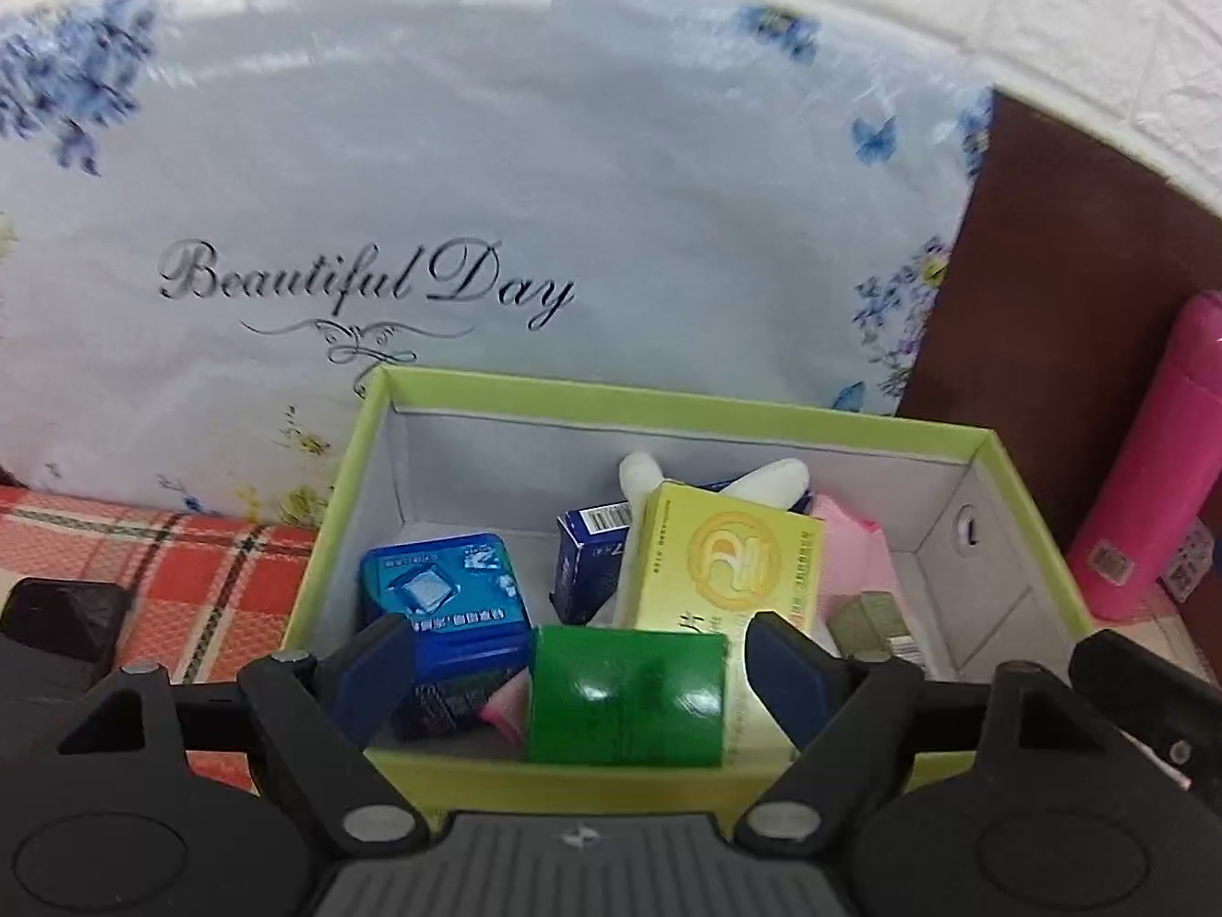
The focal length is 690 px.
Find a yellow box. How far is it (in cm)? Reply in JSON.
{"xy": [719, 562], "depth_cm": 23.5}
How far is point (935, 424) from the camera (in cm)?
28.0
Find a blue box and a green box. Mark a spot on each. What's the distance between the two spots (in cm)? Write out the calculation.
Blue box: at (452, 587), depth ≈ 23.0 cm
Green box: at (448, 453), depth ≈ 28.9 cm
Offset across the image ≈ 4.8 cm
Depth offset = 28.9 - 23.0 = 5.9 cm
Distance = sqrt(offset across the image^2 + depth offset^2) = sqrt(4.8^2 + 5.9^2) = 7.6 cm
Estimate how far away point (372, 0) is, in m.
0.183
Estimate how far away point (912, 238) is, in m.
0.242
